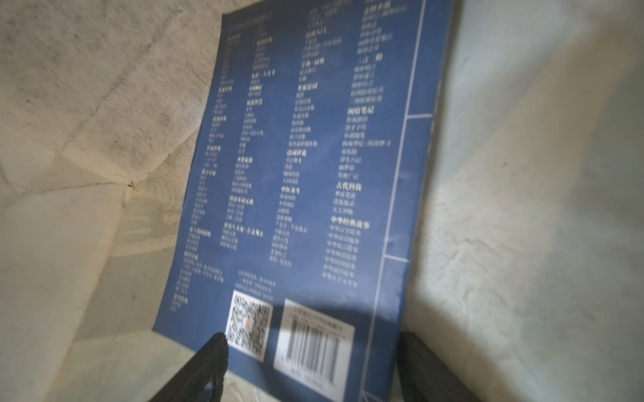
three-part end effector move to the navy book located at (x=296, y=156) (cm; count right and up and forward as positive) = -1, +6, +5
